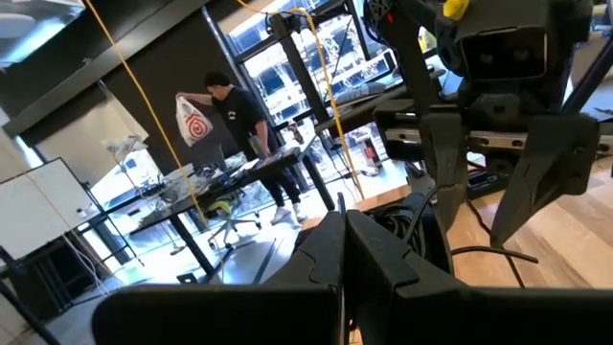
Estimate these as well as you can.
camera range to pixel column 1, row 122: 11.5 feet
distance pixel column 1, row 122 to pixel column 185, row 250: 8.3 feet
sensor-to-pixel column 71, row 257 distance: 11.7 feet
pixel column 281, row 252 depth estimate: 9.0 feet
pixel column 45, row 210 camera depth: 10.7 feet
distance pixel column 37, row 254 to pixel column 97, row 44: 7.5 feet
depth at pixel column 37, row 254: 10.6 feet
